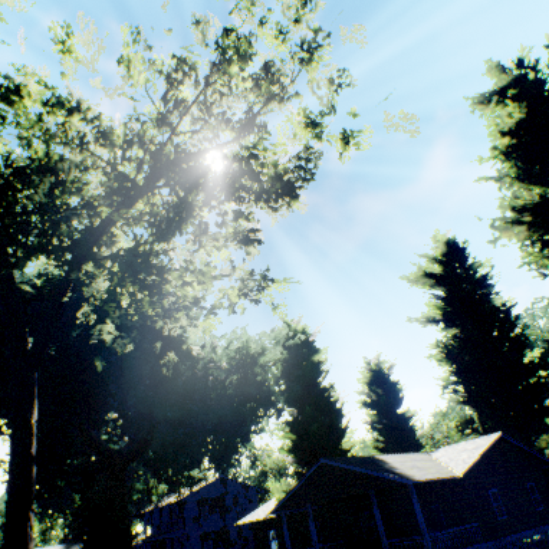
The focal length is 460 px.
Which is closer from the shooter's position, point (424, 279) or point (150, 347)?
point (150, 347)

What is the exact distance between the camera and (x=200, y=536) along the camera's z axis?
4724cm

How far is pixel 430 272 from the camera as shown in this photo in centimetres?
4189

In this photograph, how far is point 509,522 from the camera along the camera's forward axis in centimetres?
2614

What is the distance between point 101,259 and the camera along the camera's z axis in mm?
8215

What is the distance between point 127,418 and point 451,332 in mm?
29943

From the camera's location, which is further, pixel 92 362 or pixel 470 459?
pixel 92 362

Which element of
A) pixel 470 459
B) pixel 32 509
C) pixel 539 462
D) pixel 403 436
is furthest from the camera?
pixel 403 436

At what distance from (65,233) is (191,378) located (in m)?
33.3

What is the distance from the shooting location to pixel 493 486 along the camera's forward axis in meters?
26.9

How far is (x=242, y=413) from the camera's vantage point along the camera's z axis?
130 ft

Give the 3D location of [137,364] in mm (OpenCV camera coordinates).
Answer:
(-9749, 6461, 31486)

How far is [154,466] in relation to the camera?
40.0 metres

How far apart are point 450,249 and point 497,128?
28.8 meters

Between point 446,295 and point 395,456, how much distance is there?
16.0 meters

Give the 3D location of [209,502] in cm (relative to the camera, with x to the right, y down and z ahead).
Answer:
(-751, 2607, 4989)

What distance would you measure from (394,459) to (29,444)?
84.2ft

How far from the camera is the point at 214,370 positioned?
37696mm

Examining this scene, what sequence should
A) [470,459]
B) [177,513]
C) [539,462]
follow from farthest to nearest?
[177,513] → [539,462] → [470,459]

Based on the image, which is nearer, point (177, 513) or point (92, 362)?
point (92, 362)

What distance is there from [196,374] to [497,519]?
23495mm

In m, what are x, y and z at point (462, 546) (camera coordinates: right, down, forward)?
(9.37, 13.78, 22.63)

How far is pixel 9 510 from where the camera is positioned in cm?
648
